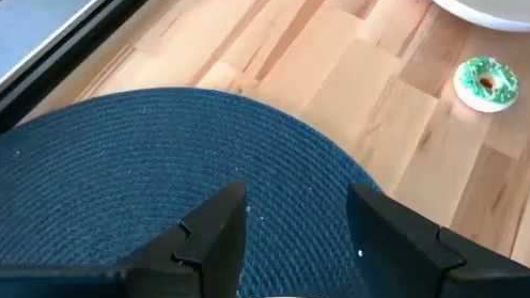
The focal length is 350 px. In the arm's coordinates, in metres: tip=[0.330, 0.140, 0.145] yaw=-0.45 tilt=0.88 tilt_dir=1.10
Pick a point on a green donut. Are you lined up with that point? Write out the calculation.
Green donut: at (485, 84)
Going straight down, the gripper lands at: (284, 273)
Gap right in the picture ≈ 0.170 m
Gap up in the picture ≈ 0.143 m
Picture right, in the arm's axes = (cos(yaw), sin(yaw)) = (cos(-0.45), sin(-0.45)) = (0.900, -0.435)
Picture up, in the arm's axes = (-sin(yaw), cos(yaw)) = (0.435, 0.900)
Move = gap right × picture right + gap up × picture up = 0.170 × (0.900, -0.435) + 0.143 × (0.435, 0.900) = (0.215, 0.055) m
Target = tip + move = (0.330, 0.140) + (0.215, 0.055) = (0.545, 0.195) m
Distance to move = √(0.215² + 0.055²) = 0.222 m
Lined up (within 0.02 m)? 0.222 ≥ 0.02, so no
